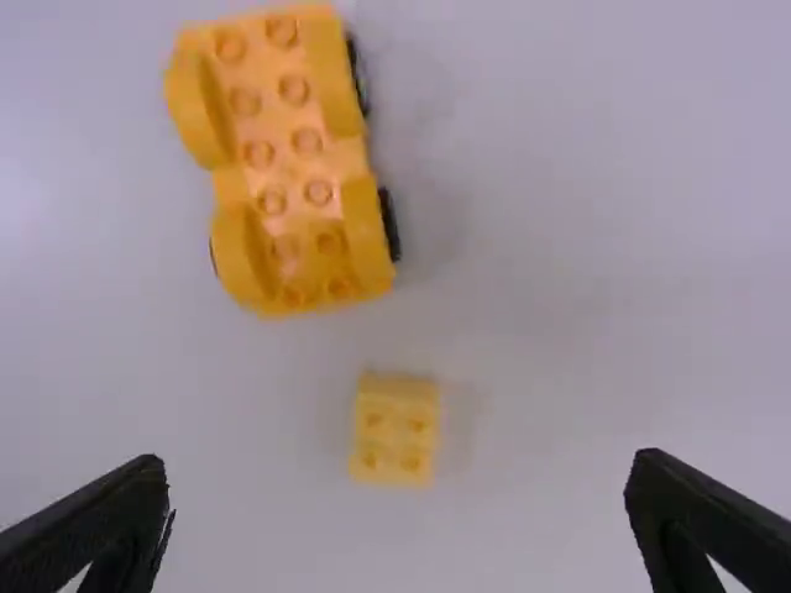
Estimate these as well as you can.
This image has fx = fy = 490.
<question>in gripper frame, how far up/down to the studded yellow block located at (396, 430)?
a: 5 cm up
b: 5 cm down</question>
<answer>b</answer>
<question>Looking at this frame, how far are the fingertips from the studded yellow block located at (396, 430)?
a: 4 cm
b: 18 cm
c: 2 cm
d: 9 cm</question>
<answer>d</answer>
